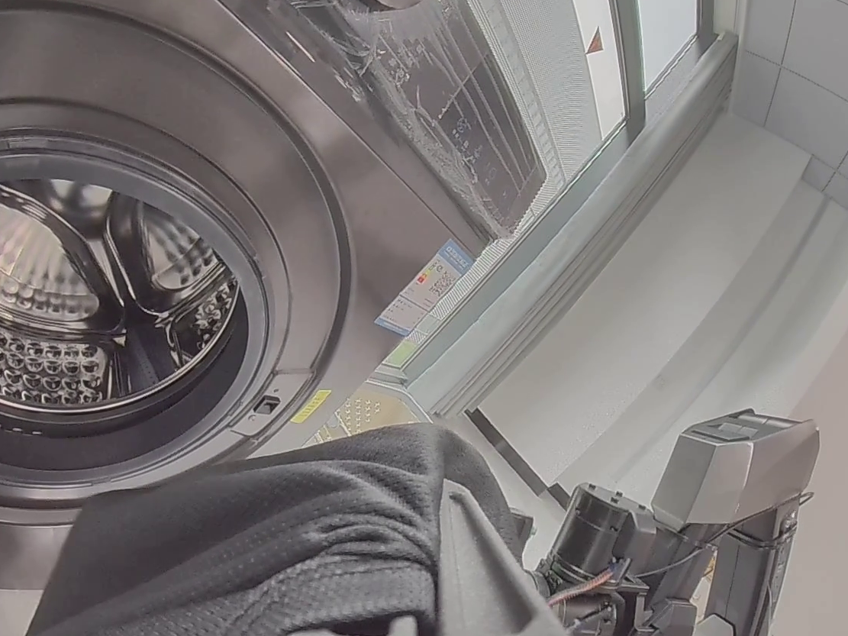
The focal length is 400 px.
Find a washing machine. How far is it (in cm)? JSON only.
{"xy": [150, 116], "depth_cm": 17.8}
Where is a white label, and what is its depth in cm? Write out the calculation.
Pixel: (440, 275)
Edges: (389, 329), (463, 249)
Size in pixels = sqrt((463 - 389)^2 + (329 - 249)^2) = 109 px
True size ≈ 11.2 cm
Distance from the camera = focal length * true size / size in pixels = 400 * 11.2 / 109 = 41.1 cm
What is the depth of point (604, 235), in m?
2.018
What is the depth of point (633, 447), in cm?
213.7
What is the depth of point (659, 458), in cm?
205.5
